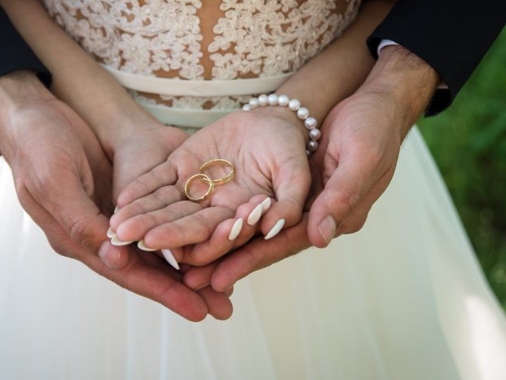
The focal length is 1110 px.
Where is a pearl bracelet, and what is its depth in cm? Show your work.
Location: (293, 108)
Edges: (259, 95), (320, 136)
Size in pixels = sqrt((320 - 259)**2 + (136 - 95)**2) = 73 px
Physical size ~ 5.1 cm
Distance from the camera = focal length * physical size / size in pixels = 1110 * 5.1 / 73 = 77.5 cm
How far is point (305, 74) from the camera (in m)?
0.80
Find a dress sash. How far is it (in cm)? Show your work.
Location: (194, 91)
Edges: (124, 86), (293, 73)
Size in pixels = sqrt((293 - 124)**2 + (86 - 73)**2) = 169 px
Physical size ~ 12.3 cm
Distance from the camera = focal length * physical size / size in pixels = 1110 * 12.3 / 169 = 80.8 cm
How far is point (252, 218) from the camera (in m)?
0.68
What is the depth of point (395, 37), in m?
0.78
